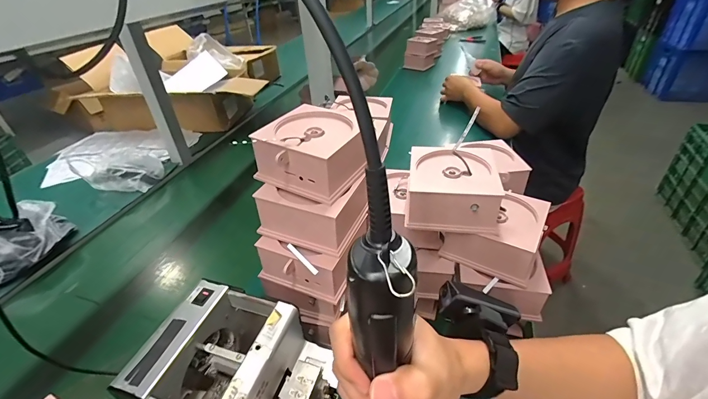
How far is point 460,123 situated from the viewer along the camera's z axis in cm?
101.6

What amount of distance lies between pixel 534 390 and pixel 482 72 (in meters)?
1.05

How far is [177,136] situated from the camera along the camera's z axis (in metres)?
0.86

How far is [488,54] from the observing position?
151.6 centimetres

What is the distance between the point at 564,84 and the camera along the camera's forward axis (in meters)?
0.80

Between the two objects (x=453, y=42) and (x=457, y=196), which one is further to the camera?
(x=453, y=42)

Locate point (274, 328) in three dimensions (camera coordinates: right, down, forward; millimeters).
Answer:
(-79, 129, 333)

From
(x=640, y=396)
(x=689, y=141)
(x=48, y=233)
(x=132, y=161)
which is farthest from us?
(x=689, y=141)

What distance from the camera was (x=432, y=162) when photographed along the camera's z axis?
1.404 ft

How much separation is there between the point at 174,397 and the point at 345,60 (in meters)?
0.35

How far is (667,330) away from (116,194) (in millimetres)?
977

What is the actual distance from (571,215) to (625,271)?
0.63m

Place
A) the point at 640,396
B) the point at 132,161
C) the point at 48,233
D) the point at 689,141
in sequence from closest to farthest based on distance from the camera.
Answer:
the point at 640,396 → the point at 48,233 → the point at 132,161 → the point at 689,141

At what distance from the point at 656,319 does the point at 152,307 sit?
780mm

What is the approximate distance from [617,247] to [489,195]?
60.65 inches

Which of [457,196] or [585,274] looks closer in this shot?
[457,196]

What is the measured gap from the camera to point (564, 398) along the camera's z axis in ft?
1.00

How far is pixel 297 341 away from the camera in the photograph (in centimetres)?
38.6

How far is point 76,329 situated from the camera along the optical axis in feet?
1.94

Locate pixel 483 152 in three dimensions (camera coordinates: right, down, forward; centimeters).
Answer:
(21.1, -7.6, 54.3)

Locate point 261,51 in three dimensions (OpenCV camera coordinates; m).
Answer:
(-0.368, -0.584, 1.317)

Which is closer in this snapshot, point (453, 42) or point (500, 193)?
point (500, 193)

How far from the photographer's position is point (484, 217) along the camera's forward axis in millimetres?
382
